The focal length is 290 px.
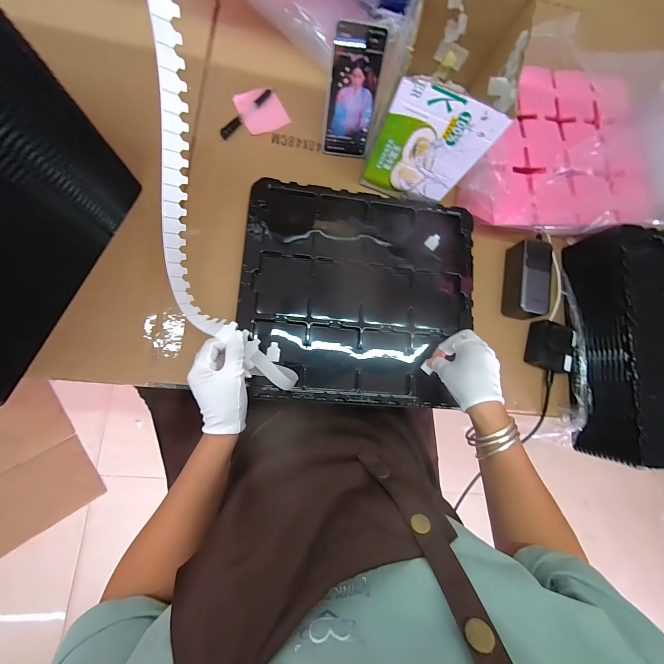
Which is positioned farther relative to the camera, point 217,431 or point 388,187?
point 388,187

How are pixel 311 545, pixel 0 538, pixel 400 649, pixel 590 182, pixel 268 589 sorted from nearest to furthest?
pixel 400 649, pixel 268 589, pixel 311 545, pixel 590 182, pixel 0 538

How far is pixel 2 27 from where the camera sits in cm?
24.7

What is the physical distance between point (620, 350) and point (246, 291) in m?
0.586

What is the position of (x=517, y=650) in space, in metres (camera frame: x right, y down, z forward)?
(0.110, 0.190, 0.175)

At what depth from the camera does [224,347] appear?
0.371 metres

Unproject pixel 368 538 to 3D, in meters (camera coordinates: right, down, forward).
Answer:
(0.032, 0.179, 0.254)

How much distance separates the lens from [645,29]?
668mm

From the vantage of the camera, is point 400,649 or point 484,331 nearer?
point 400,649

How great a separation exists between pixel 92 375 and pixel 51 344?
7.4cm

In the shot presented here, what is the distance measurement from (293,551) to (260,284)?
0.344 m

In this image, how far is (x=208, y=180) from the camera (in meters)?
0.473

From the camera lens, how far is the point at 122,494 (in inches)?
41.42

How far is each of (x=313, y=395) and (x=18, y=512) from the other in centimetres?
133.8

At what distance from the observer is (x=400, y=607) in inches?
8.23

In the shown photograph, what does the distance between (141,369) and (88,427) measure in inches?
35.90

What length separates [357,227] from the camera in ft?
1.558

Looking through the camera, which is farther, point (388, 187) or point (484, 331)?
point (484, 331)

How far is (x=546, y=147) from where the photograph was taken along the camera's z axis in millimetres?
511

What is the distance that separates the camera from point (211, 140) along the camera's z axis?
19.22 inches

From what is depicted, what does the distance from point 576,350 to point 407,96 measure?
1.570ft

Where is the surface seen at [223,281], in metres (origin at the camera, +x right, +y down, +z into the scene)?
(-0.169, -0.078, 0.455)

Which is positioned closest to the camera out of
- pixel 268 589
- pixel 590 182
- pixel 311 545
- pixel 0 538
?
pixel 268 589
